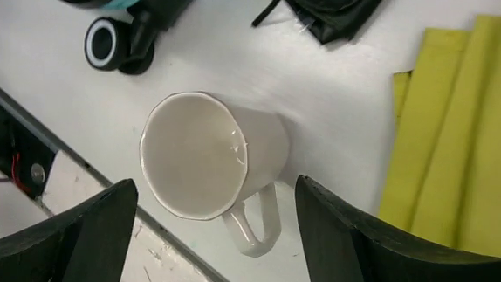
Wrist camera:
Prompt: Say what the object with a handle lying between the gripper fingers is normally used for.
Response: Holding drinks.

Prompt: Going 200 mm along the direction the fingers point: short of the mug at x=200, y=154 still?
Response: no

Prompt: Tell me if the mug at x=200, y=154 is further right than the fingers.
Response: no

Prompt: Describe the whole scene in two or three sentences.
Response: A white mug lies on its side on a pale surface, with its opening facing the camera and two dark gripper fingers at the bottom of the view. A folded yellow-green cloth-like item is on the right. Black objects are at the top, and a dark gap with some hardware is at the left edge.

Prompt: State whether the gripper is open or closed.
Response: It is open.

